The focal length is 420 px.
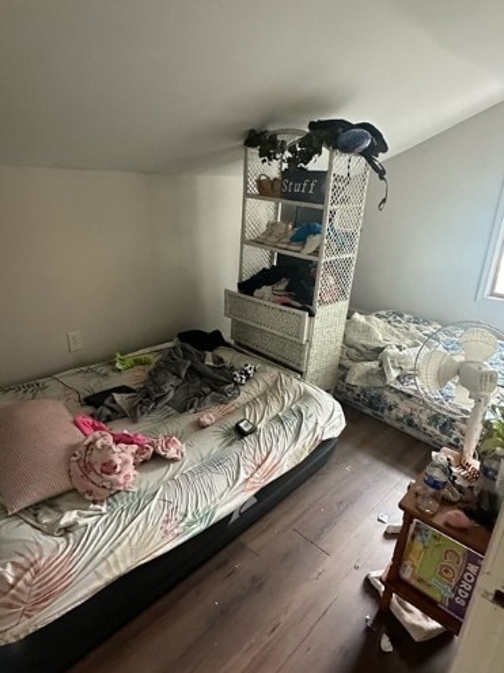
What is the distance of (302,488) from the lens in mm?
2225

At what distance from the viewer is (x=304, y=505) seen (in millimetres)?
2124

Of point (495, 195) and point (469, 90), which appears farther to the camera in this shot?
point (495, 195)

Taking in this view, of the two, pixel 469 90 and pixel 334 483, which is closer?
pixel 334 483

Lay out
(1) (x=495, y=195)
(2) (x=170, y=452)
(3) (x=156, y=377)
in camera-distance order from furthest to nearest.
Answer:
(1) (x=495, y=195), (3) (x=156, y=377), (2) (x=170, y=452)

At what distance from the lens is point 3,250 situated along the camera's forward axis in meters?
2.09

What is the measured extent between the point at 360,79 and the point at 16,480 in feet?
7.77

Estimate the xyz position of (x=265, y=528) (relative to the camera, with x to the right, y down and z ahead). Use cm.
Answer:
(5, 89, 197)

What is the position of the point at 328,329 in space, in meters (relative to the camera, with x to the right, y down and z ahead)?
(0.47, -0.05, 2.71)

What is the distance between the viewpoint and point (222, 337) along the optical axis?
9.37 ft

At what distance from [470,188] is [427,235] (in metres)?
0.48

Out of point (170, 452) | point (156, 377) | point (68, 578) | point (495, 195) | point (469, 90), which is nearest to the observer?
point (68, 578)

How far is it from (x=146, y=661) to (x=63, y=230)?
6.78ft

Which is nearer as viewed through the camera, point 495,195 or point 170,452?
point 170,452

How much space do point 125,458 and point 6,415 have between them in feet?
1.91

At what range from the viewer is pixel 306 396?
7.39 ft

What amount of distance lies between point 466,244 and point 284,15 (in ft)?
9.13

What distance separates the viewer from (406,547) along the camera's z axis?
152 cm

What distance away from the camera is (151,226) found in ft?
8.94

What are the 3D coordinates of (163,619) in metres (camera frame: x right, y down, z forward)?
(-0.34, 1.04, 1.54)

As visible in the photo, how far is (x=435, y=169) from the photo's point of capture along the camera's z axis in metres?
3.65

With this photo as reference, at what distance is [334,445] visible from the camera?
2.34 meters

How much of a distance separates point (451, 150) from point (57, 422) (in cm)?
361
